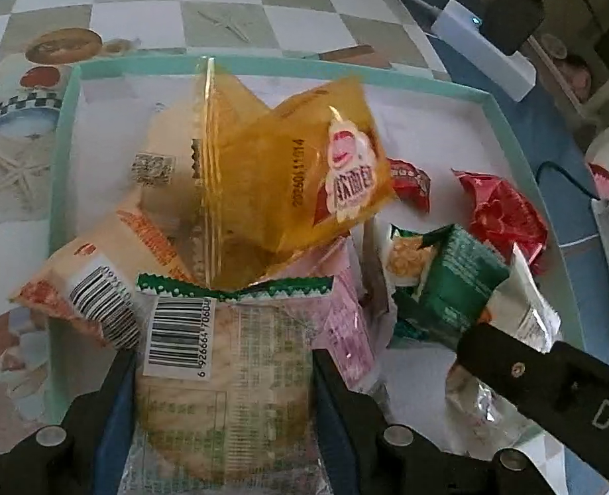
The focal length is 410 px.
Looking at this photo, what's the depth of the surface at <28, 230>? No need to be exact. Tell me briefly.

About 163 millimetres from the camera.

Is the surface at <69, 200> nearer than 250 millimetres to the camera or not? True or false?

true

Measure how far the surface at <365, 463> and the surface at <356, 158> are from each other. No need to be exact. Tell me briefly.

Looks like 99 millimetres.

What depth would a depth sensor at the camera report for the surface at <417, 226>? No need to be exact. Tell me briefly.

Roughly 236 millimetres from the viewpoint.

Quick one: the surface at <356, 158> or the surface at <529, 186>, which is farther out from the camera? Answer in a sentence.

That's the surface at <529, 186>.

